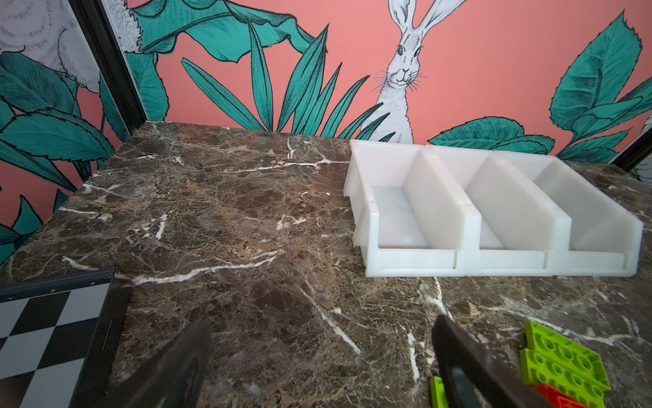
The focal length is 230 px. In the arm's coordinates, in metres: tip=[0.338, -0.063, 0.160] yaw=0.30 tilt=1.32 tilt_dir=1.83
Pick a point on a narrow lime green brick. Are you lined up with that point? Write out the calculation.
Narrow lime green brick: at (580, 360)
Where the gripper would land if lowered straight down: (294, 406)
Offset right in the picture ≈ 0.286 m
Offset up in the picture ≈ 0.032 m
Picture right, in the arm's axes = (cos(yaw), sin(yaw)) = (cos(0.30), sin(0.30)) = (0.955, 0.296)
Picture up, in the arm's axes = (-sin(yaw), cos(yaw)) = (-0.296, 0.955)
Move = offset right × picture right + offset up × picture up = 0.286 × (0.955, 0.296) + 0.032 × (-0.296, 0.955) = (0.264, 0.115) m
Target = tip + move = (0.338, -0.063) + (0.264, 0.115) = (0.602, 0.052) m
Distance to move = √(0.264² + 0.115²) = 0.288 m
Lined up (within 0.02 m)? 0.288 ≥ 0.02, so no
